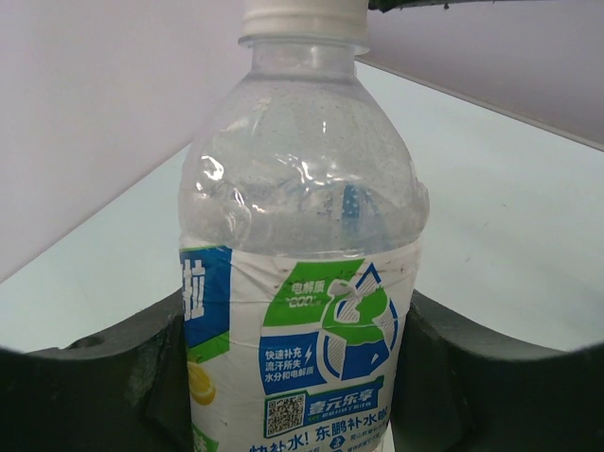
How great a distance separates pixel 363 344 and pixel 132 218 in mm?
641

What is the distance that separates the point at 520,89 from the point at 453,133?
15.2 centimetres

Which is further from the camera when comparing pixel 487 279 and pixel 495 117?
pixel 495 117

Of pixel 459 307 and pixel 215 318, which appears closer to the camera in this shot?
pixel 215 318

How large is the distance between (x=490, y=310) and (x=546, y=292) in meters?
0.070

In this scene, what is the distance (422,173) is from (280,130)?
52.7cm

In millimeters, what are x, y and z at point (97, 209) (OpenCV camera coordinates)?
(-380, -31, 685)

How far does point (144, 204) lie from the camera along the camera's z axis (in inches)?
26.12

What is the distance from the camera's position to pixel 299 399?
0.090 meters

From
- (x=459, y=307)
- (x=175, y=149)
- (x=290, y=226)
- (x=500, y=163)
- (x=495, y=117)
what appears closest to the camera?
(x=290, y=226)

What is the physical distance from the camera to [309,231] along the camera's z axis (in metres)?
0.082

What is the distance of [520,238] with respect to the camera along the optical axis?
1.575 feet

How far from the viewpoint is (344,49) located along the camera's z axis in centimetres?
9.3

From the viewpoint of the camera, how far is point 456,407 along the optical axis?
0.231 feet

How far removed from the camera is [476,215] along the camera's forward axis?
1.684 feet

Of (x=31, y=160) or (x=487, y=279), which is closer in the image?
(x=487, y=279)

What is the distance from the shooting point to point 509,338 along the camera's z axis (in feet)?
0.249

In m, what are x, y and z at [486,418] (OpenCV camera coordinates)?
(0.031, 0.033, 0.062)

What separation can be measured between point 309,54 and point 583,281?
492mm

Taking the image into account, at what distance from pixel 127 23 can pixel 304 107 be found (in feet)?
2.020

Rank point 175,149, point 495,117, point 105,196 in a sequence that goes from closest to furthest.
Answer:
point 495,117
point 105,196
point 175,149

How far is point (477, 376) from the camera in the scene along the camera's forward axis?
0.203 feet

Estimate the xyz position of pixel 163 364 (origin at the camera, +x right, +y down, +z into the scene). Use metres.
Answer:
(-0.031, 0.031, 0.083)
